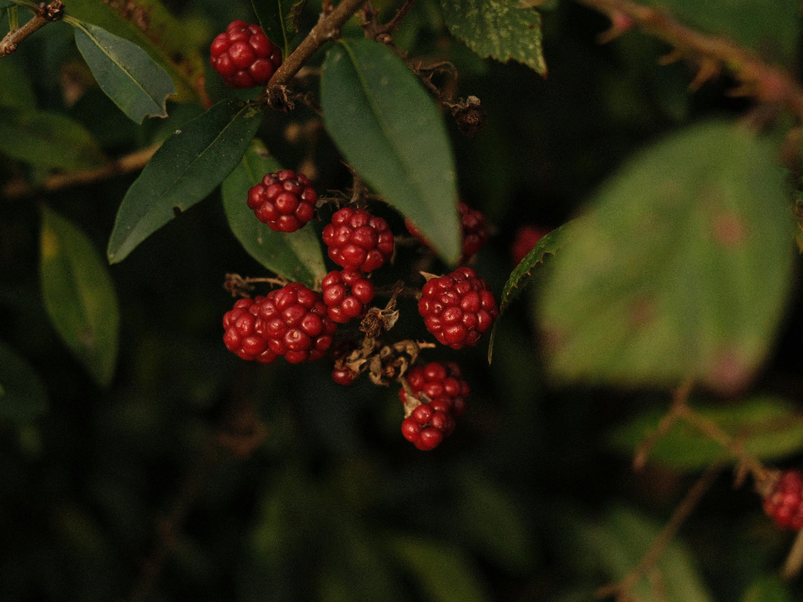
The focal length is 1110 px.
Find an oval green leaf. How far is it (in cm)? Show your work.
Pixel: (393, 137)
Opposite edges: (338, 43), (460, 254)
Apparent span = sqrt((460 - 338)^2 + (254 - 43)^2) = 244 px
Actual span ≈ 4.4 cm
Depth = focal length * actual span / apparent span = 1110 * 4.4 / 244 = 20.0 cm
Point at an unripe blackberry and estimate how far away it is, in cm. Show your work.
Pixel: (458, 308)
Opposite edges: (446, 275), (470, 346)
Apparent span = sqrt((470 - 446)^2 + (346 - 275)^2) = 75 px
Actual span ≈ 1.6 cm
Depth = focal length * actual span / apparent span = 1110 * 1.6 / 75 = 23.7 cm
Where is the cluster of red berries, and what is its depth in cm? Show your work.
Pixel: (244, 56)
Opposite edges: (214, 39), (273, 72)
Apparent span = sqrt((273 - 214)^2 + (72 - 39)^2) = 68 px
Actual span ≈ 1.5 cm
Depth = focal length * actual span / apparent span = 1110 * 1.5 / 68 = 24.5 cm
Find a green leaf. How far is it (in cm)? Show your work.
Pixel: (674, 267)
Opposite edges: (582, 376), (770, 147)
Apparent span = sqrt((770 - 582)^2 + (376 - 147)^2) = 296 px
Actual span ≈ 4.4 cm
Depth = focal length * actual span / apparent span = 1110 * 4.4 / 296 = 16.5 cm
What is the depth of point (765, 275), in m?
0.163
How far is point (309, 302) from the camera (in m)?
0.239
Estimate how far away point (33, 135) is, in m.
0.301
